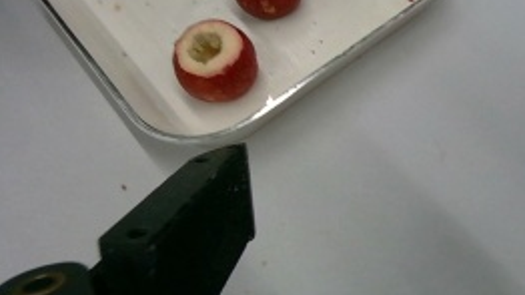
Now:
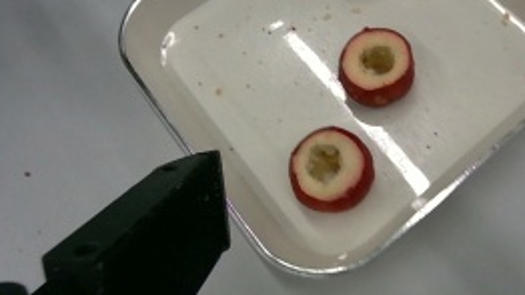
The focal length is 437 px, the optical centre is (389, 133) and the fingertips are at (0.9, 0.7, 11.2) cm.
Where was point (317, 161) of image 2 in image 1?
[201, 51]
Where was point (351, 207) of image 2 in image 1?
[233, 98]
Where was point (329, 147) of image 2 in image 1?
[212, 35]
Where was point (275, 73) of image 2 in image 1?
out of view
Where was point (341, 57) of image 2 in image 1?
out of view
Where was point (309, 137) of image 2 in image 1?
[193, 26]
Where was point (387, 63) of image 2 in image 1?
out of view
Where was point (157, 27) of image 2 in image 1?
out of view
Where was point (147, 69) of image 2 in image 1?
out of view
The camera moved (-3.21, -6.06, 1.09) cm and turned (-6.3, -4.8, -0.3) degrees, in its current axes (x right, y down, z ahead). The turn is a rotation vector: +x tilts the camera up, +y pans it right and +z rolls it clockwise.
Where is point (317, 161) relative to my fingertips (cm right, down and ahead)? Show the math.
In image 1: (201, 51)
Lens distortion: small
Without the rotation = (201, 51) rotated by (6.3, 4.8, 0.3) degrees = (239, 3)
Parallax in y = 3 - 161 = -158 px
Pixels from centre = 3 - 133 = -130 px
Depth = (focal length * move down - pixels from centre * move ahead) / parallax = (437 * (-6.06) - (-130) * 1.09) / (-158) = (-2648.22 - (-141.7)) / (-158) = -2506.52 / (-158) = 15.9 cm
Right of the camera = (x - centre x) * depth / focal length = (317 - 389) * 15.9 / 437 = -2.6 cm
Down from the camera = (y - centre y) * depth / focal length = (161 - 133) * 15.9 / 437 = 1.0 cm
From the fingertips = (right, down, depth) - fingertips = (-2.6, 1.0, 15.9) - (0.9, 0.7, 11.2) = (-3.5, 0.3, 4.7) cm
Between the fingers? no
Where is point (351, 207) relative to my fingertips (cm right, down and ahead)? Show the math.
In image 1: (233, 98)
Lens distortion: small
Without the rotation = (233, 98) rotated by (6.3, 4.8, 0.3) degrees = (272, 50)
Parallax in y = 50 - 207 = -157 px
Pixels from centre = 50 - 133 = -83 px
Depth = (focal length * move down - pixels from centre * move ahead) / parallax = (437 * (-6.06) - (-83) * 1.09) / (-157) = (-2648.22 - (-90.47)) / (-157) = -2557.75 / (-157) = 16.3 cm
Right of the camera = (x - centre x) * depth / focal length = (351 - 389) * 16.3 / 437 = -1.4 cm
Down from the camera = (y - centre y) * depth / focal length = (207 - 133) * 16.3 / 437 = 2.8 cm
From the fingertips = (right, down, depth) - fingertips = (-1.4, 2.8, 16.3) - (0.9, 0.7, 11.2) = (-2.3, 2.1, 5.1) cm
Between the fingers? no
